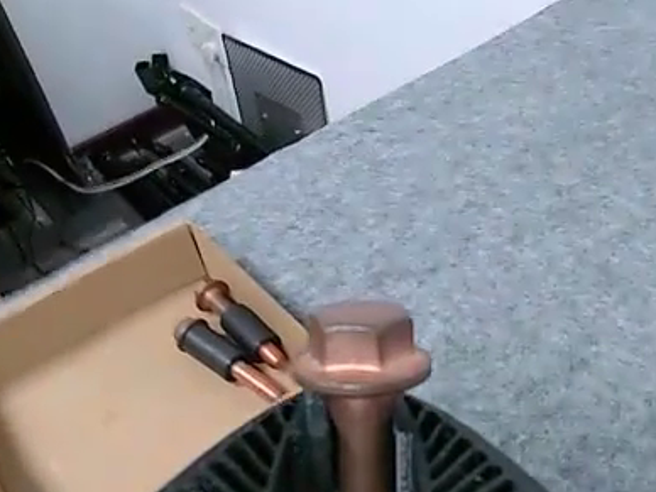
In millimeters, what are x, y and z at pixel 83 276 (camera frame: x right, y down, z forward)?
(-151, 19, 489)

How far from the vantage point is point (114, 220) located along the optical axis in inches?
68.41

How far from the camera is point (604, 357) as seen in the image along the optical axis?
15.70 inches

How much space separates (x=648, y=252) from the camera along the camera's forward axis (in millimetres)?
446

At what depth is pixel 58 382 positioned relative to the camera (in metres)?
0.495

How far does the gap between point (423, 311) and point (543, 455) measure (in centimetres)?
12.4

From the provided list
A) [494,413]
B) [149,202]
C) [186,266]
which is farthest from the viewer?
[149,202]

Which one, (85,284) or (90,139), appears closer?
(85,284)

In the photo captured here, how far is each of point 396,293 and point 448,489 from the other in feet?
1.238

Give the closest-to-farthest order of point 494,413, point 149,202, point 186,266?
point 494,413 → point 186,266 → point 149,202

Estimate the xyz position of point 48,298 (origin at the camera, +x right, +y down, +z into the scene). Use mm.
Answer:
(-171, 32, 484)

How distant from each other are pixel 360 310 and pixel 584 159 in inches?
17.13

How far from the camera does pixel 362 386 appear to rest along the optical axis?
12.4 cm

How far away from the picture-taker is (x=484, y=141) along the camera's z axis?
0.575 m

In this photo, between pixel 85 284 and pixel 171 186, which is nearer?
pixel 85 284

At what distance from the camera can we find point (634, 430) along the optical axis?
362mm

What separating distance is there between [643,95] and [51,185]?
153.6cm

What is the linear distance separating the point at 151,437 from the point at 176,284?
0.372 ft

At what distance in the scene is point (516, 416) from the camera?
0.386m

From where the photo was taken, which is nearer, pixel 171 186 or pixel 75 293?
pixel 75 293

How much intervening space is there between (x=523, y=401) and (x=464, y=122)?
0.895 feet

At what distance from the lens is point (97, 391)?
1.579 ft

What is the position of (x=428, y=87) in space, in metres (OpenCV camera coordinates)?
(0.085, -0.134, 0.652)
